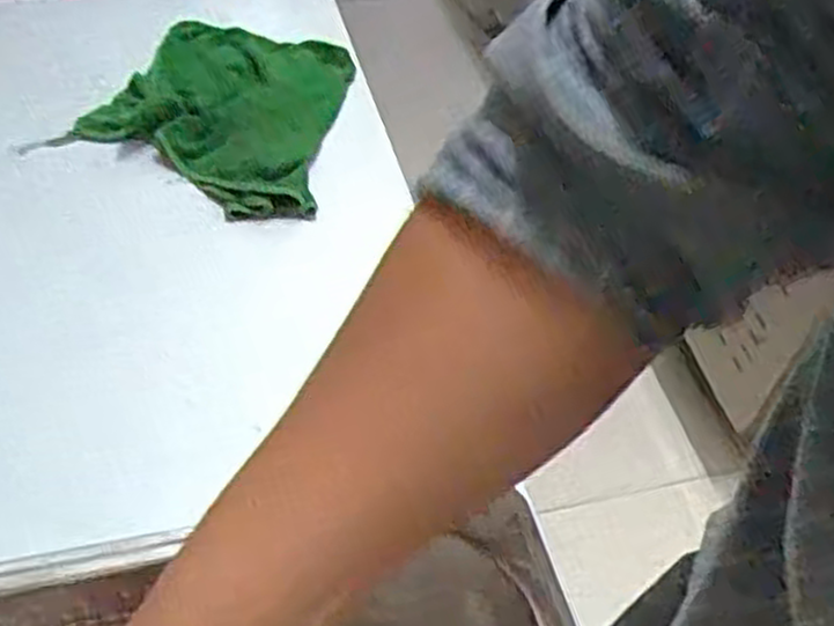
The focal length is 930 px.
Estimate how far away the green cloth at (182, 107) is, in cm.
70.7
